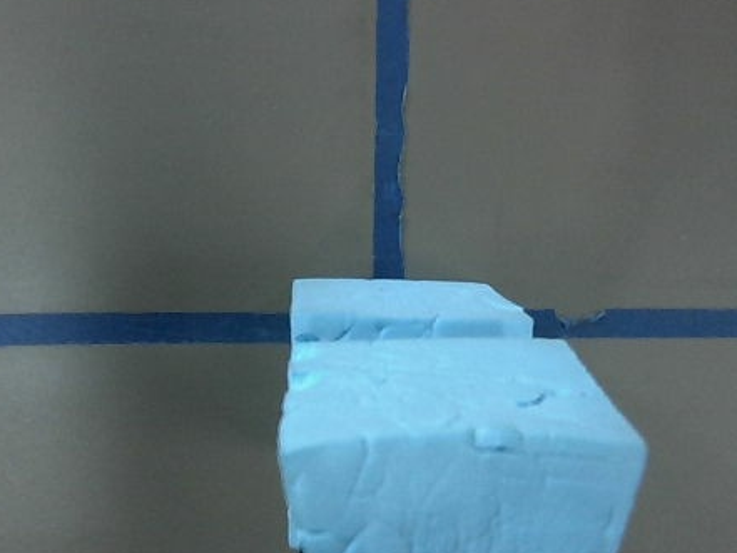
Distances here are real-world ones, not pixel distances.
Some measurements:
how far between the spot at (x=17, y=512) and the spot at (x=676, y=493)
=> They're about 219 mm apart.
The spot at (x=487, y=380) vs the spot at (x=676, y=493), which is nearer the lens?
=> That would be the spot at (x=487, y=380).
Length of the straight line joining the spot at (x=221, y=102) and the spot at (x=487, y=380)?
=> Around 127 mm, point to point.
